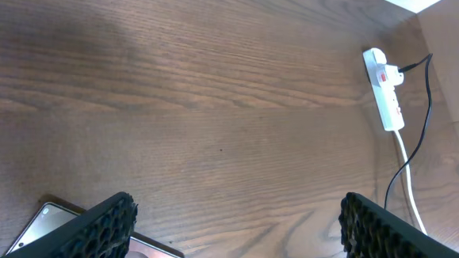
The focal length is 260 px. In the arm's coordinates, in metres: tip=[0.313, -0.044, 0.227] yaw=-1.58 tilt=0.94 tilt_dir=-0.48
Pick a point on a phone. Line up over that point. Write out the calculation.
Phone: at (53, 215)
Spot straight below the gripper: (126, 207)
Error right in the picture ≈ -0.066 m
Error up in the picture ≈ -0.009 m
Picture right, in the arm's axes = (cos(yaw), sin(yaw)) = (cos(-1.58), sin(-1.58)) = (-0.009, -1.000)
Picture up, in the arm's axes = (-sin(yaw), cos(yaw)) = (1.000, -0.009)
Move = error right × picture right + error up × picture up = -0.066 × (-0.009, -1.000) + (-0.009) × (1.000, -0.009) = (-0.008, 0.066) m
Goal = tip + move = (0.313, -0.044) + (-0.008, 0.066) = (0.305, 0.022) m
Length of the move = √((-0.008)² + 0.066²) = 0.066 m
Already lined up (within 0.02 m)? 0.066 ≥ 0.02, so no
